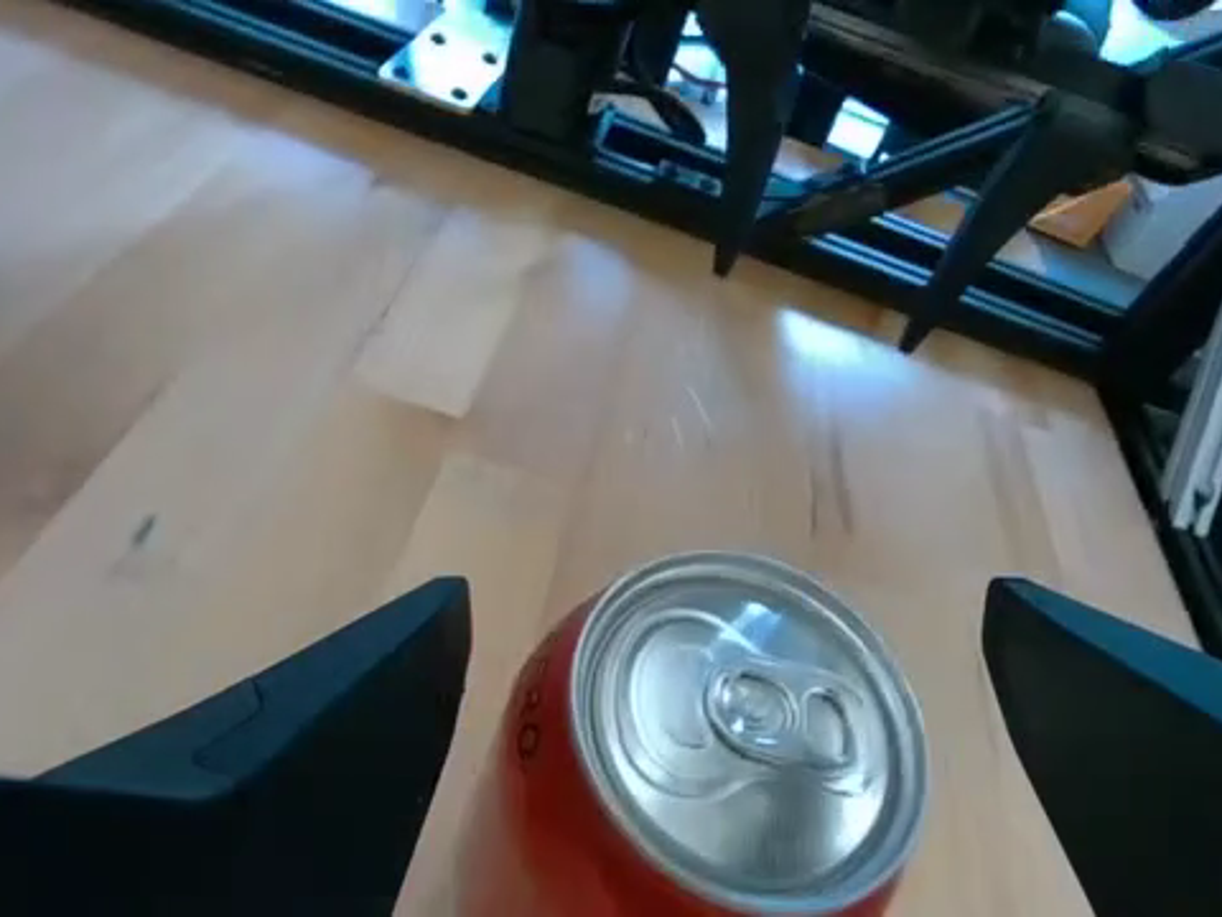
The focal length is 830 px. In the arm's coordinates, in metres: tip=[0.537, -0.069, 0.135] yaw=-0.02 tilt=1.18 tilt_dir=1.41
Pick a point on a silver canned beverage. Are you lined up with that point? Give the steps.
Silver canned beverage: at (703, 788)
Going straight down, the gripper lands at: (680, 672)
Gap right in the picture ≈ 0.003 m
Gap up in the picture ≈ -0.017 m
Picture right, in the arm's axes = (cos(yaw), sin(yaw)) = (cos(-0.02), sin(-0.02)) = (1.000, -0.020)
Picture up, in the arm's axes = (-sin(yaw), cos(yaw)) = (0.020, 1.000)
Move = gap right * picture right + gap up * picture up = 0.003 * (1.000, -0.020) + (-0.017) * (0.020, 1.000) = (0.003, -0.017) m
Goal = tip + move = (0.537, -0.069) + (0.003, -0.017) = (0.540, -0.086) m
Distance to move = sqrt(0.003^2 + (-0.017)^2) = 0.017 m
Lined up (within 0.02 m)? 0.017 < 0.02, so yes
